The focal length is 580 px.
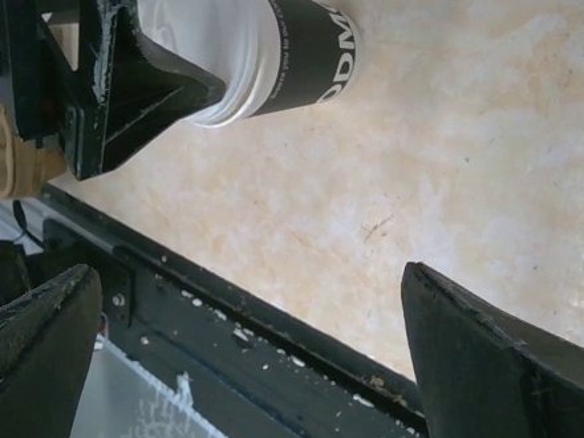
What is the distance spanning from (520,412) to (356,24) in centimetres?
33.2

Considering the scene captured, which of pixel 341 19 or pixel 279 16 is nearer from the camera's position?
pixel 279 16

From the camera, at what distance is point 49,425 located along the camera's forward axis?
0.369 feet

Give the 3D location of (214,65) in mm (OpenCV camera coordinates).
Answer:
(-40, -78, 287)

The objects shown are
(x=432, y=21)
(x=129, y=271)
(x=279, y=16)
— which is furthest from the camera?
(x=129, y=271)

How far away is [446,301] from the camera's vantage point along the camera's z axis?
0.12 meters

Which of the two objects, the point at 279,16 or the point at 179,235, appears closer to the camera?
the point at 279,16

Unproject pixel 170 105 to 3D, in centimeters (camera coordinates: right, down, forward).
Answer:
(-5.6, -5.2, 25.9)

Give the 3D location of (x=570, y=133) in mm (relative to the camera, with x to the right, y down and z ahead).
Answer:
(145, -45, 305)

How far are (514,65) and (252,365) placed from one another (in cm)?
32.4

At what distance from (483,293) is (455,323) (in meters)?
0.26

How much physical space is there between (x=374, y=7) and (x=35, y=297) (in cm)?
31.3

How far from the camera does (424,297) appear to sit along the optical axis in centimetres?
13.2

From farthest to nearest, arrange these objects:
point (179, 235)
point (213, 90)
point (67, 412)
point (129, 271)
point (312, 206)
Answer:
point (129, 271) → point (179, 235) → point (312, 206) → point (213, 90) → point (67, 412)

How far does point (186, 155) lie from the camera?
518mm

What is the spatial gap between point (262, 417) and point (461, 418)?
41.8 centimetres

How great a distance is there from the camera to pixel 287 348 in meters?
0.48

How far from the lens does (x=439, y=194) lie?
1.182 ft

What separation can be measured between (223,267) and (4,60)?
12.98 inches

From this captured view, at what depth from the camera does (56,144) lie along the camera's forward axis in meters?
0.24

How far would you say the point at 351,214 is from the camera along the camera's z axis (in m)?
0.41

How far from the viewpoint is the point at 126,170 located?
1.932ft
